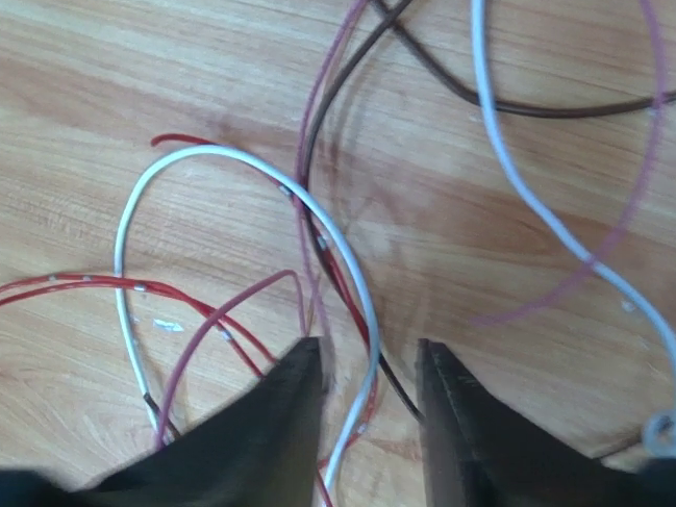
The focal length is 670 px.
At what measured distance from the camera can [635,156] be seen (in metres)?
0.127

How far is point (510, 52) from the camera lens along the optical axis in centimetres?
12.9

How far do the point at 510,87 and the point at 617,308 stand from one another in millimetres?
51

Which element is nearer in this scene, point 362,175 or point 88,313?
point 362,175

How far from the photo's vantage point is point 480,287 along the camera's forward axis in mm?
147

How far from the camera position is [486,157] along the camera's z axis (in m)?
0.137

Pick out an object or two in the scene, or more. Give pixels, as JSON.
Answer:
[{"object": "white cable", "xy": [358, 272]}]

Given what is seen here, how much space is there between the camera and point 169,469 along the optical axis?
0.259 feet

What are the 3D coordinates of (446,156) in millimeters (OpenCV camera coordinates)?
(23, -20, 140)

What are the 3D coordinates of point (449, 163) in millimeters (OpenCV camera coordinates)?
(24, -19, 140)

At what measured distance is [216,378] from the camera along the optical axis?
183 mm

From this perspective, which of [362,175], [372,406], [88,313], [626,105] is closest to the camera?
[626,105]

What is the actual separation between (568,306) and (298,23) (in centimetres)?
8.3

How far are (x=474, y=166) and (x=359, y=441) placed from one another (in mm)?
79

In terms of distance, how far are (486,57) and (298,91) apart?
4.1cm

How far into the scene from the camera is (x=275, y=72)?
0.483ft

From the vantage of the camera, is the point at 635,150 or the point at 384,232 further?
the point at 384,232

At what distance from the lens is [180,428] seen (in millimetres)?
195
